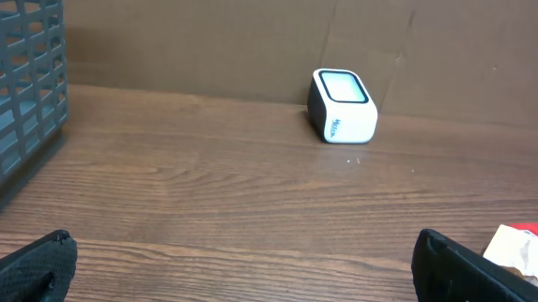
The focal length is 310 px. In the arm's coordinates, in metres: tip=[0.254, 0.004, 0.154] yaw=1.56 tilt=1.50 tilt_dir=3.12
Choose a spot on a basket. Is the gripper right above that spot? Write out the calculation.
Basket: at (0, 25)
Where the gripper would land: below the image
Gap right in the image ~ -0.202 m
Gap up in the image ~ 0.202 m
Image right, in the arm's axes = (cos(yaw), sin(yaw)) = (cos(1.56), sin(1.56)) = (0.011, 1.000)
Image up, in the arm's axes = (-sin(yaw), cos(yaw)) = (-1.000, 0.011)
Move = gap right * image right + gap up * image up = -0.202 * (0.011, 1.000) + 0.202 * (-1.000, 0.011) = (-0.204, -0.200) m
Goal = tip + move = (0.254, 0.004) + (-0.204, -0.200) = (0.050, -0.196) m
Distance to move = sqrt((-0.204)**2 + (-0.200)**2) = 0.286 m
Lined up (within 0.02 m)? 0.286 >= 0.02, so no
